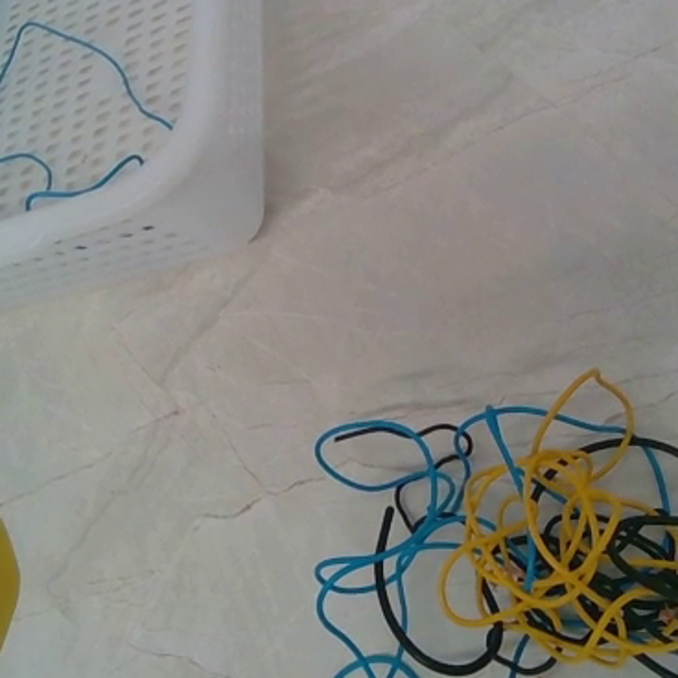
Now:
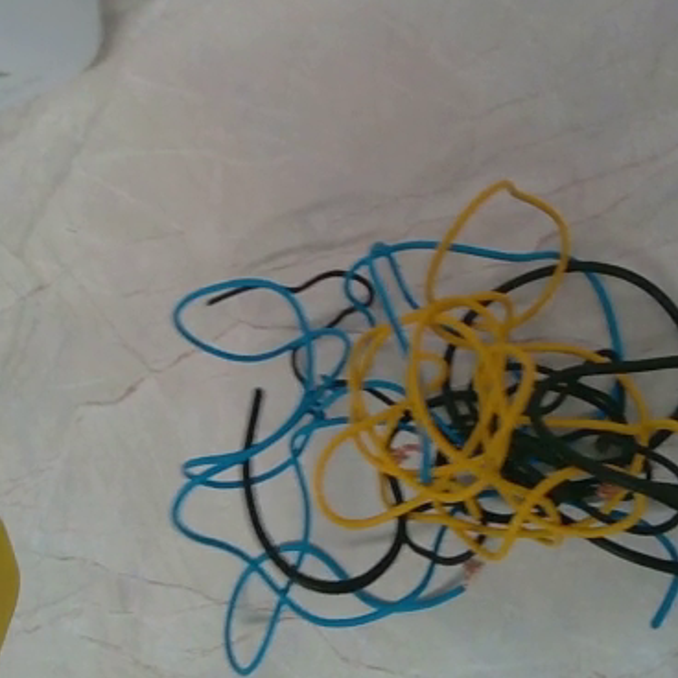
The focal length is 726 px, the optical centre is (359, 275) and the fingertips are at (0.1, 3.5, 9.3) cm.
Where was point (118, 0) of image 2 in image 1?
[277, 196]
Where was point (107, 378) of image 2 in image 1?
[226, 495]
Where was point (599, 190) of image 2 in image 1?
[654, 386]
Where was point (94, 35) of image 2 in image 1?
[259, 221]
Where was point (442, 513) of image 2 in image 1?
[530, 626]
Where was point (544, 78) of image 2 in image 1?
[614, 297]
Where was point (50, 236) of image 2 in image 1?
[191, 371]
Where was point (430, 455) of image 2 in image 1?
[530, 572]
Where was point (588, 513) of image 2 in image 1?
[651, 633]
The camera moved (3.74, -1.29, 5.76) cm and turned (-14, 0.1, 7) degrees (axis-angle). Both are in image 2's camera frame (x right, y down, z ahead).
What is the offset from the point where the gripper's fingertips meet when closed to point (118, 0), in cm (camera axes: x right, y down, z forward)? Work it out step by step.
Match in image 1: (277, 196)
Lens distortion: small
Without the rotation = (277, 196) rotated by (14, -0.1, -7) degrees = (250, 20)
Parallax in x = 250 - 118 = 132 px
Pixels from centre = 250 - 359 = -109 px
Depth = (focal length * move right - pixels from centre * move ahead) / parallax = (726 * 3.74 - (-109) * 5.76) / 132 = (2715.24 - (-627.84)) / 132 = 3343.08 / 132 = 25.3 cm
Right of the camera = (x - centre x) * depth / focal length = (118 - 359) * 25.3 / 726 = -8.4 cm
Down from the camera = (y - centre y) * depth / focal length = (0 - 275) * 25.3 / 726 = -9.6 cm
From the fingertips = (right, down, depth) - fingertips = (-8.4, -9.6, 25.3) - (0.1, 3.5, 9.3) = (-8.5, -13.1, 16.0) cm
Is that point where the fingertips would close? no
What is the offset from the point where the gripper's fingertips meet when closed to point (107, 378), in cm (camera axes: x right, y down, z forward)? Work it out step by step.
Match in image 1: (226, 495)
Lens distortion: small
Without the rotation = (226, 495) rotated by (14, -0.1, -7) degrees = (247, 325)
Parallax in x = 247 - 107 = 140 px
Pixels from centre = 247 - 359 = -112 px
Depth = (focal length * move right - pixels from centre * move ahead) / parallax = (726 * 3.74 - (-112) * 5.76) / 140 = (2715.24 - (-645.12)) / 140 = 3360.36 / 140 = 24.0 cm
Right of the camera = (x - centre x) * depth / focal length = (107 - 359) * 24.0 / 726 = -8.3 cm
Down from the camera = (y - centre y) * depth / focal length = (378 - 275) * 24.0 / 726 = 3.4 cm
From the fingertips = (right, down, depth) - fingertips = (-8.3, 3.4, 24.0) - (0.1, 3.5, 9.3) = (-8.4, -0.1, 14.7) cm
Is that point where the fingertips would close? no
